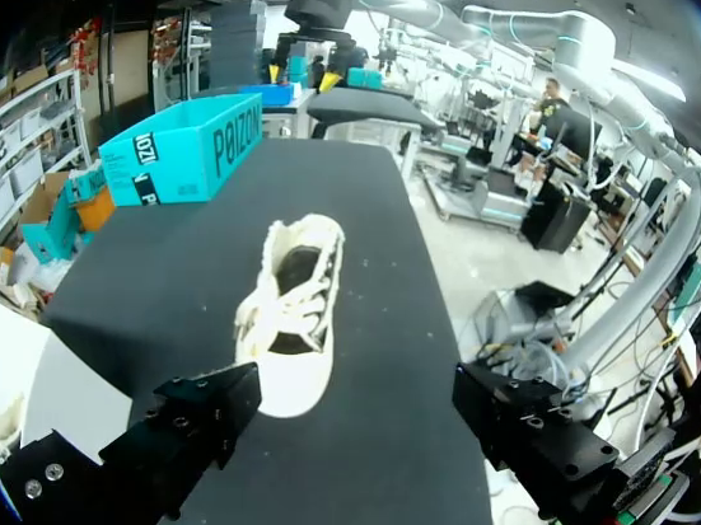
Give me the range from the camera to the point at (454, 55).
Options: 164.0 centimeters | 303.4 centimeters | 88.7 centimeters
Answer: 164.0 centimeters
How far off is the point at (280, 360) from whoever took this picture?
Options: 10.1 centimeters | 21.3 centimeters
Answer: 21.3 centimeters
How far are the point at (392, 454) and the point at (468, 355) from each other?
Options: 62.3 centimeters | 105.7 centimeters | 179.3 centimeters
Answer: 105.7 centimeters
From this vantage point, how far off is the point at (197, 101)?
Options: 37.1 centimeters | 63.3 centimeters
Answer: 63.3 centimeters
